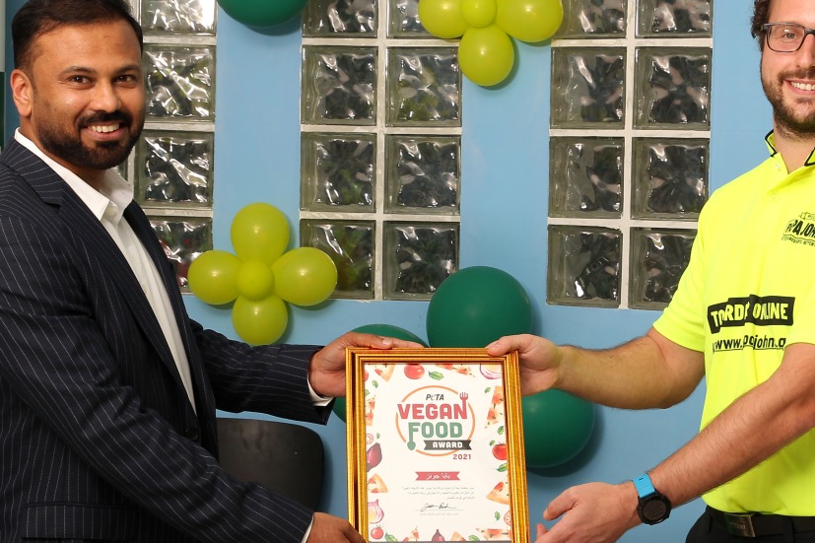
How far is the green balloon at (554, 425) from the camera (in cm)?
380.3
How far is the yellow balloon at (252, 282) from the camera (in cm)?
399.8
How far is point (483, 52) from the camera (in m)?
3.891
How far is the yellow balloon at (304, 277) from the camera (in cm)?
398.2
